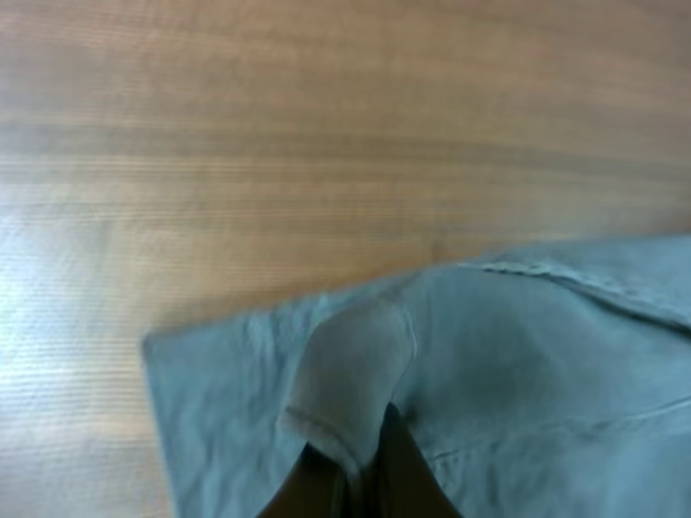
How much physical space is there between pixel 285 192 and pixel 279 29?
92 millimetres

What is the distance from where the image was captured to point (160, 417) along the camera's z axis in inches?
8.32

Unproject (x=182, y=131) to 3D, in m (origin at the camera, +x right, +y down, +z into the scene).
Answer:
(-0.080, -0.063, 0.234)

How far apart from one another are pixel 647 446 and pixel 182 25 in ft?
1.15

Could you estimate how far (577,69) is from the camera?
0.31 meters

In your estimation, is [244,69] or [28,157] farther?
[244,69]

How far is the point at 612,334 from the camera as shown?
0.865 feet

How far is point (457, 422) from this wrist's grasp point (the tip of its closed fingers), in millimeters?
165

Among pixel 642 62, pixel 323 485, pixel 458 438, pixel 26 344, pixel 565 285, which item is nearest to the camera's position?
pixel 323 485

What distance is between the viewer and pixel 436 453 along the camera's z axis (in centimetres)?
23.8

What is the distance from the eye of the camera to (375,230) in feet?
0.83

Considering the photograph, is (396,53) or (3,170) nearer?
(3,170)

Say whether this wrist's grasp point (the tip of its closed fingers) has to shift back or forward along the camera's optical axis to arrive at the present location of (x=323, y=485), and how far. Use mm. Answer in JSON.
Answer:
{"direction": "back", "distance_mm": 33}

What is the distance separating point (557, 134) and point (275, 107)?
181 mm

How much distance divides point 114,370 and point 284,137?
13.8 centimetres

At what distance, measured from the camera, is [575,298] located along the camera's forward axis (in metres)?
0.26

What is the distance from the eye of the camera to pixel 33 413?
0.655ft

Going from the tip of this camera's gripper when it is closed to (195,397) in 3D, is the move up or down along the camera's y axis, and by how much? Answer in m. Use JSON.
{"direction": "down", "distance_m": 0.030}

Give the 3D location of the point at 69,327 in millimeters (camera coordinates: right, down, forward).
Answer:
(-120, 30, 208)

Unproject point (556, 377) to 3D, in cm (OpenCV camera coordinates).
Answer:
(11.7, 6.6, 25.4)

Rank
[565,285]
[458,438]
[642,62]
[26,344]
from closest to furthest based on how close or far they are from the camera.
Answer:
[26,344]
[458,438]
[565,285]
[642,62]

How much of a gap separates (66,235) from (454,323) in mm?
191

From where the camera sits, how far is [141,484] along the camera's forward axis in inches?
8.09

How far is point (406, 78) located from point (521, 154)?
0.281 feet

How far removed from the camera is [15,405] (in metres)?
0.20

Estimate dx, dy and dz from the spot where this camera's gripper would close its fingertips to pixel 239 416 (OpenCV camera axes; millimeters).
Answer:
(-52, 39, 124)
